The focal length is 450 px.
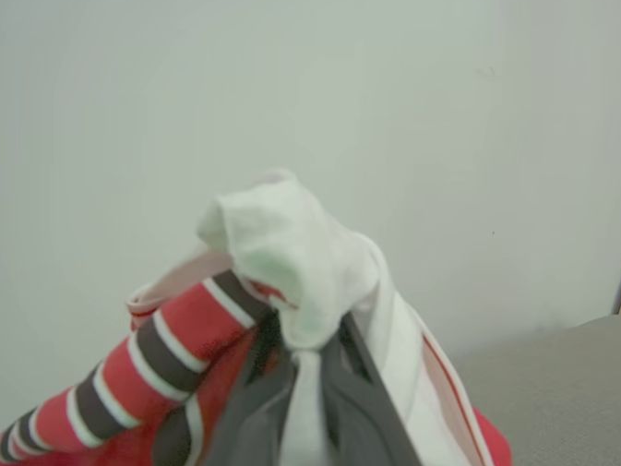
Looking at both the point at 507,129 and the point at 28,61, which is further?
the point at 507,129

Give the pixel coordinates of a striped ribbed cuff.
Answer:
(139, 381)

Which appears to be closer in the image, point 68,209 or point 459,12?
point 68,209

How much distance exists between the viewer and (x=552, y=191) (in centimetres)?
106.3

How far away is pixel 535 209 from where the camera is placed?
3.398ft

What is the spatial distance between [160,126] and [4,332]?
0.911 feet

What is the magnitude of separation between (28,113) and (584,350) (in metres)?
0.967

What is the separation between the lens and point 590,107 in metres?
1.081

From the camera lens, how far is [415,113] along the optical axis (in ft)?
2.483

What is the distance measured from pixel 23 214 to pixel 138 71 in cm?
19.3

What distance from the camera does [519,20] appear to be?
87.0cm

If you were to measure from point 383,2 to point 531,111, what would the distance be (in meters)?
0.451

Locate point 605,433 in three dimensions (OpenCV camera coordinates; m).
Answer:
(0.391, 0.263, 0.571)

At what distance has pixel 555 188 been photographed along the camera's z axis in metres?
1.069

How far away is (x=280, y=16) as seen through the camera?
0.583 metres

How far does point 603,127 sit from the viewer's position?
110.4 cm

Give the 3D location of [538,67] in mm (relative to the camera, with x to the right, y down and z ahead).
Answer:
(453, -328, 934)

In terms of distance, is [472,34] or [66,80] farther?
[472,34]
